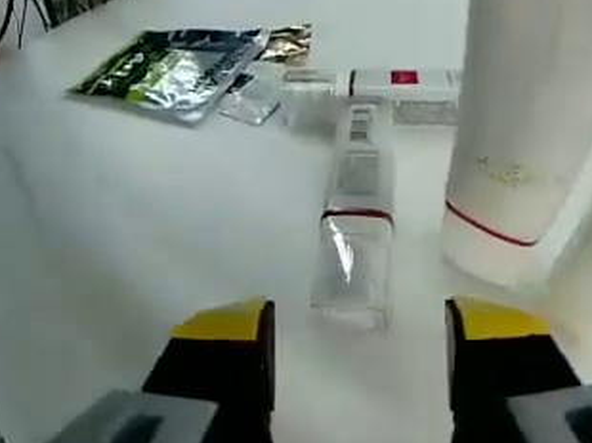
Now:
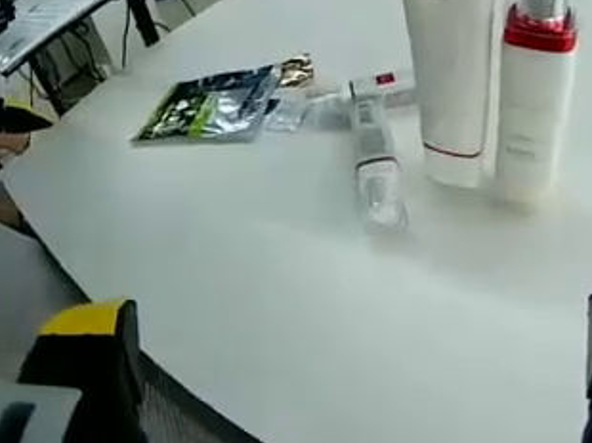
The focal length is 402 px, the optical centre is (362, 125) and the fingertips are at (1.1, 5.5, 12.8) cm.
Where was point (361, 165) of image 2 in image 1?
[335, 214]
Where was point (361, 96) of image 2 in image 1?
[363, 96]
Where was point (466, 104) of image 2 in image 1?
[543, 151]
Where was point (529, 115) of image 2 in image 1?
out of view
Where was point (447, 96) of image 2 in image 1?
[517, 125]
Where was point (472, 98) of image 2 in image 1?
[558, 143]
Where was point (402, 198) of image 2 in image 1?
[387, 284]
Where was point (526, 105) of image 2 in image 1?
out of view
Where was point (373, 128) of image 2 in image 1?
[367, 153]
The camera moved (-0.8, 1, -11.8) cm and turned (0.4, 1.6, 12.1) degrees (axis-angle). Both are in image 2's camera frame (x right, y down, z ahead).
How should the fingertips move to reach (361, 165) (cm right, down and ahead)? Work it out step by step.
Same point in image 1: (335, 214)
Lens distortion: small
With the camera's turn undone = (335, 214) rotated by (-0.4, -1.6, -12.1) degrees = (343, 222)
Shift in y = 222 − 165 = 57 px
Pixels from centre = 222 − 125 = 97 px
Depth = (focal length × move down − pixels from centre × move ahead) / shift = (402 × 1 − 97 × (-11.8)) / 57 = (402 − (-1144.6)) / 57 = 1546.6 / 57 = 27.1 cm
Right of the camera = (x − centre x) × depth / focal length = (361 − 362) × 27.1 / 402 = -0.1 cm
Down from the camera = (y − centre y) × depth / focal length = (165 − 125) × 27.1 / 402 = 2.7 cm
From the fingertips = (right, down, depth) − fingertips = (-0.1, 2.7, 27.1) − (1.1, 5.5, 12.8) = (-1.2, -2.8, 14.3) cm
Would closing now pinch that exact spot? no
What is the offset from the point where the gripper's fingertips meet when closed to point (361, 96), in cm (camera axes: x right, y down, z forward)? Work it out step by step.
Same point in image 1: (363, 96)
Lens distortion: small
With the camera's turn undone = (363, 96) rotated by (-0.4, -1.6, -12.1) degrees = (346, 100)
Shift in x = 346 − 361 = -15 px
Pixels from centre = 346 − 362 = -16 px
Depth = (focal length × move right − pixels from centre × move ahead) / shift = (402 × (-0.8) − (-16) × (-11.8)) / (-15) = (-321.6 − 188.8) / (-15) = -510.4 / (-15) = 34.0 cm
Right of the camera = (x − centre x) × depth / focal length = (361 − 362) × 34.0 / 402 = -0.1 cm
Down from the camera = (y − centre y) × depth / focal length = (96 − 125) × 34.0 / 402 = -2.5 cm
From the fingertips = (right, down, depth) − fingertips = (-0.1, -2.5, 34.0) − (1.1, 5.5, 12.8) = (-1.2, -8.0, 21.2) cm
Would closing now pinch that exact spot? no
